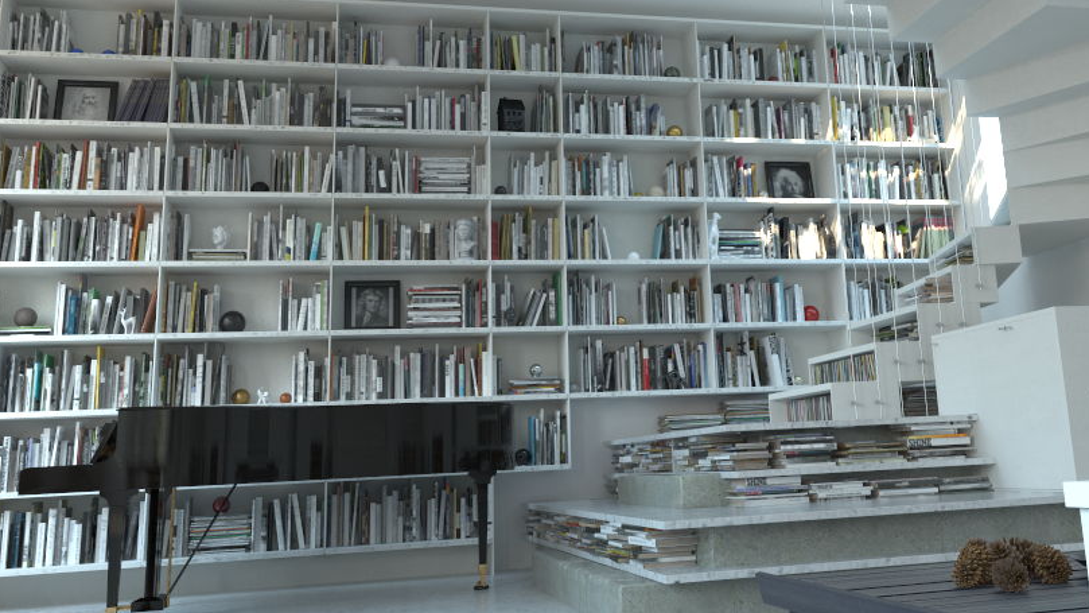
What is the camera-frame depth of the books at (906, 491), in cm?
479.6
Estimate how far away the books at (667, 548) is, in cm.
412.2
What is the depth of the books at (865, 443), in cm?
493.2
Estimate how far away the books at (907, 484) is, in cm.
480.2
